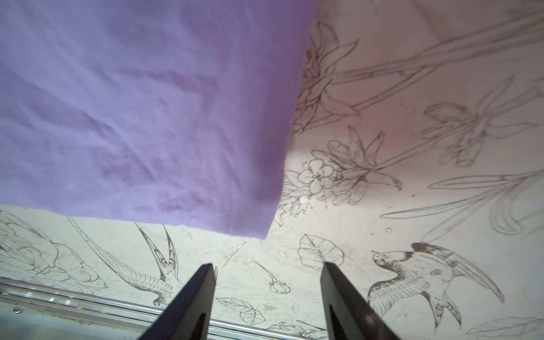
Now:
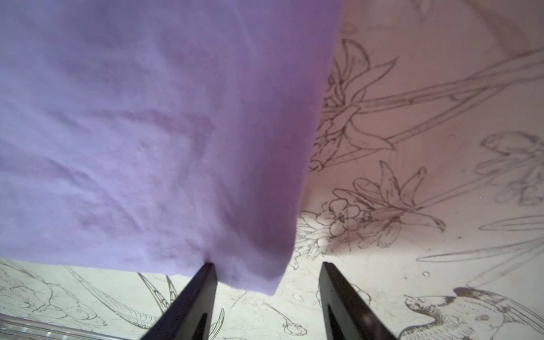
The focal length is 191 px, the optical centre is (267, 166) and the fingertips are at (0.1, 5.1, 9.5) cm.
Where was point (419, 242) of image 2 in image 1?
[381, 199]
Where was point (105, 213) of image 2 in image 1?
[124, 164]
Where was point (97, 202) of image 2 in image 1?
[118, 154]
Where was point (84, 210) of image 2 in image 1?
[106, 161]
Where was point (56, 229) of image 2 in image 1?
[79, 179]
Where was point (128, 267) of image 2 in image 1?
[139, 215]
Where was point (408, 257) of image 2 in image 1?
[373, 214]
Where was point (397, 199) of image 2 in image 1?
[363, 160]
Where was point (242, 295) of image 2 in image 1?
[234, 253]
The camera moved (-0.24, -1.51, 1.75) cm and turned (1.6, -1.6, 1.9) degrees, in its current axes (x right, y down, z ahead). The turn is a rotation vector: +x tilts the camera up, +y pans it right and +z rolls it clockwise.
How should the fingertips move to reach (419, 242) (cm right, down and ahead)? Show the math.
In image 1: (381, 199)
Lens distortion: small
With the camera's turn undone = (381, 199) rotated by (-1.6, 1.6, -1.9) degrees = (390, 201)
Shift in y = 201 - 242 = -41 px
Pixels from centre = 201 - 166 = 35 px
Depth = (focal length × move down - pixels from centre × move ahead) / shift = (191 × (-1.51) - 35 × 1.75) / (-41) = (-288.41 - 61.25) / (-41) = -349.66 / (-41) = 8.5 cm
Right of the camera ≈ 6.8 cm
Down from the camera ≈ 3.2 cm
Offset = (right, down, depth) - fingertips = (6.8, 3.2, 8.5) - (0.1, 5.1, 9.5) = (6.7, -1.9, -1.0) cm
Between the fingers? no
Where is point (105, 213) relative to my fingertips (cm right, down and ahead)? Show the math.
In image 1: (124, 164)
Lens distortion: small
With the camera's turn undone = (124, 164) rotated by (-1.6, 1.6, -1.9) degrees = (132, 174)
Shift in y = 174 - 213 = -39 px
Pixels from centre = 174 - 166 = 8 px
Depth = (focal length × move down - pixels from centre × move ahead) / shift = (191 × (-1.51) - 8 × 1.75) / (-39) = (-288.41 - 14) / (-39) = -302.41 / (-39) = 7.8 cm
Right of the camera = (x - centre x) × depth / focal length = (105 - 267) × 7.8 / 191 = -6.6 cm
Down from the camera = (y - centre y) × depth / focal length = (213 - 166) × 7.8 / 191 = 1.9 cm
Offset = (right, down, depth) - fingertips = (-6.6, 1.9, 7.8) - (0.1, 5.1, 9.5) = (-6.7, -3.2, -1.7) cm
Between the fingers? no
